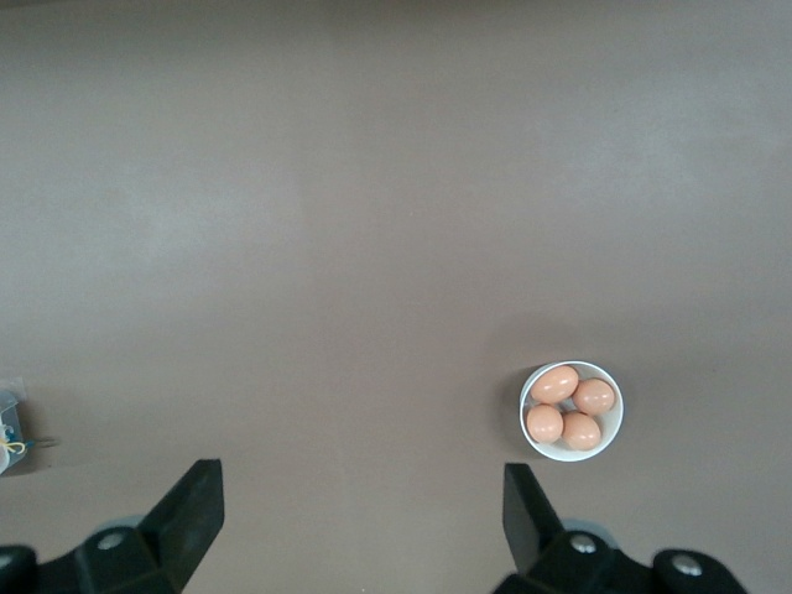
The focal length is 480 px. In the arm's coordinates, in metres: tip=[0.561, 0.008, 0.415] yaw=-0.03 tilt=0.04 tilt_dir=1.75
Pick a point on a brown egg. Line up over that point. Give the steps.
Brown egg: at (557, 384)
Going straight down, the gripper lands at: (389, 322)
Error right in the image ~ 0.189 m
Error up in the image ~ -0.068 m
Image right, in the arm's axes = (cos(yaw), sin(yaw)) = (cos(-0.03), sin(-0.03)) = (1.000, -0.030)
Image up, in the arm's axes = (-sin(yaw), cos(yaw)) = (0.030, 1.000)
Move = error right * image right + error up * image up = 0.189 * (1.000, -0.030) + (-0.068) * (0.030, 1.000) = (0.187, -0.074) m
Target = tip + move = (0.561, 0.008) + (0.187, -0.074) = (0.748, -0.066) m
Distance to move = sqrt(0.187**2 + (-0.074)**2) = 0.201 m
Lined up to begin with (within 0.02 m)? 0.201 >= 0.02, so no
